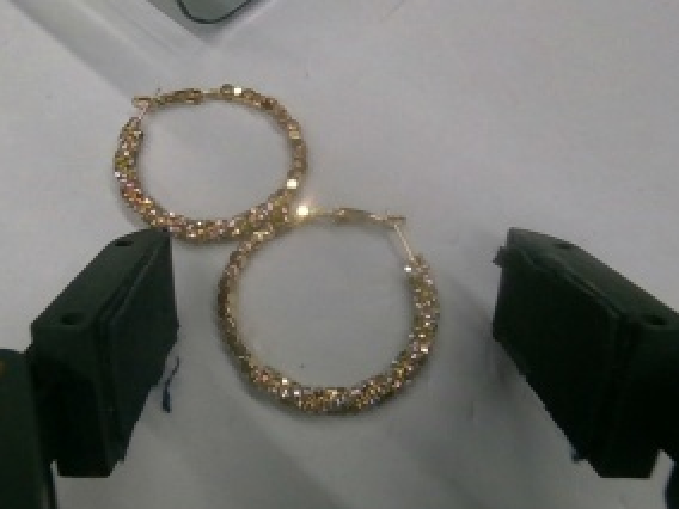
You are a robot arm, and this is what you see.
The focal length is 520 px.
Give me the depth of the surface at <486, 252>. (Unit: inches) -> The camera is 4.6 in from the surface at <486, 252>.
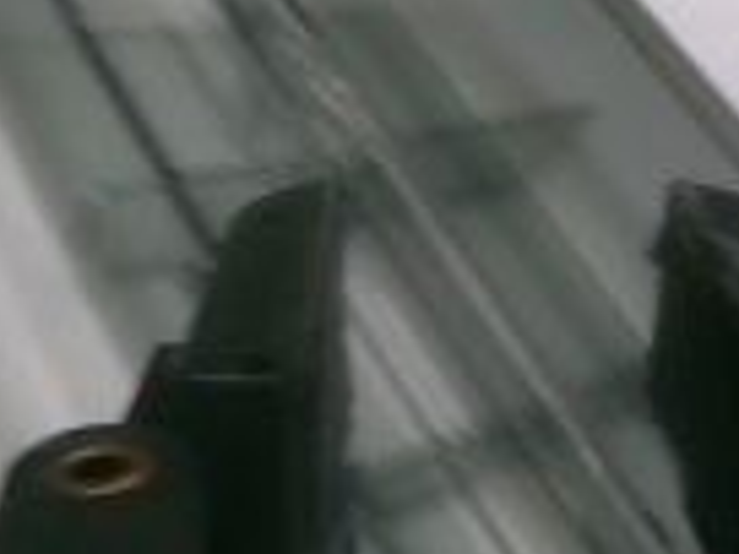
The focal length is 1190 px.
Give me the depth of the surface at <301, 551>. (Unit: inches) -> The camera is 3.1 in from the surface at <301, 551>.
